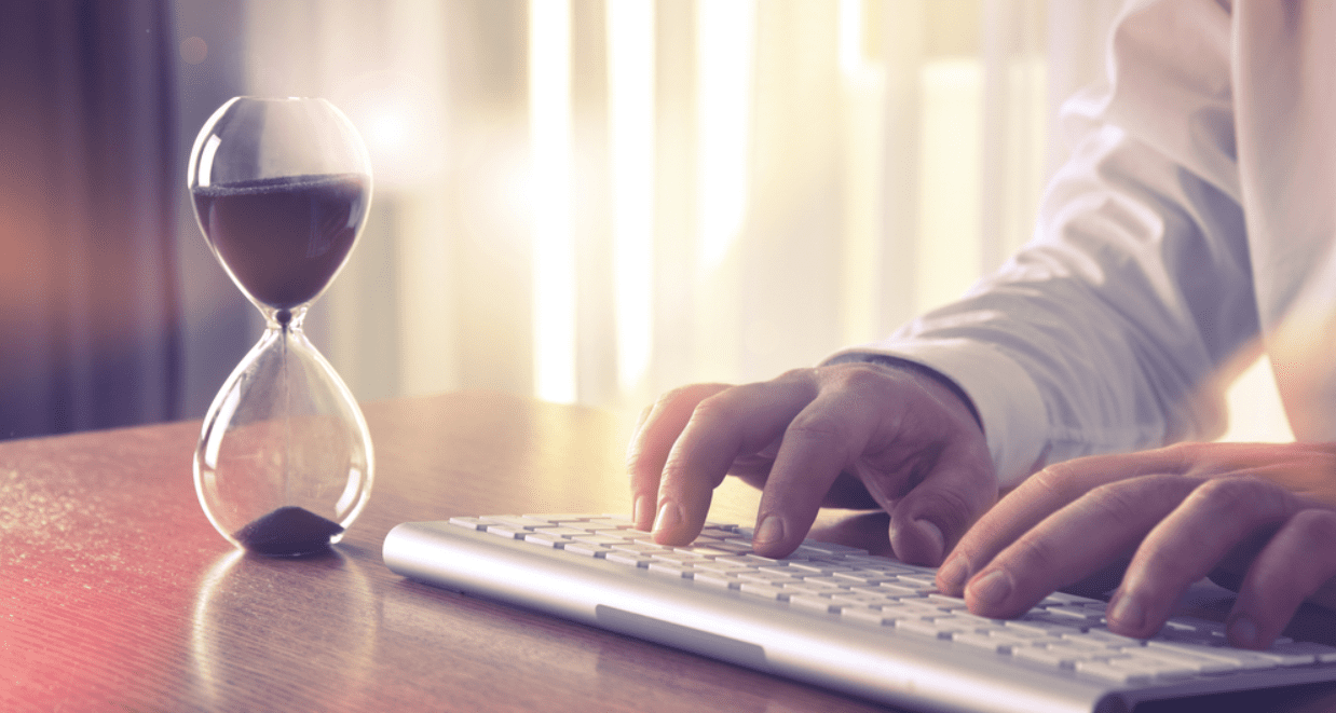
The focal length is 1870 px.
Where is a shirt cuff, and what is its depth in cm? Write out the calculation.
Position in the image: (986, 393)
Opposite edges: (890, 340), (1043, 441)
Size in pixels = sqrt((1043 - 890)^2 + (441 - 340)^2) = 183 px
Actual size ≈ 6.6 cm
Distance from the camera = focal length * actual size / size in pixels = 1870 * 6.6 / 183 = 67.4 cm
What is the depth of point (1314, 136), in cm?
80.8
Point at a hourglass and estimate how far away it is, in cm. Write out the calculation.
Position in the image: (281, 264)
Opposite edges: (276, 100), (285, 553)
Size in pixels = sqrt((285 - 276)^2 + (553 - 100)^2) = 453 px
Actual size ≈ 13.9 cm
Distance from the camera = focal length * actual size / size in pixels = 1870 * 13.9 / 453 = 57.4 cm
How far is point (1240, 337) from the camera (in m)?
0.857
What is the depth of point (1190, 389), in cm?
80.8
